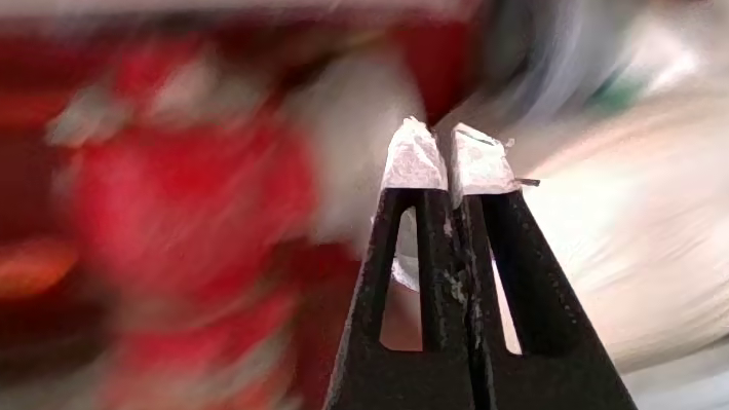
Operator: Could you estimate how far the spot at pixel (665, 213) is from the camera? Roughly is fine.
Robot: Looks like 39 cm.
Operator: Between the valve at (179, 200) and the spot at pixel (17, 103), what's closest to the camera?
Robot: The valve at (179, 200) is closer to the camera.
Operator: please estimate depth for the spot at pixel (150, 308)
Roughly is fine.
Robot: It's about 31 cm away.
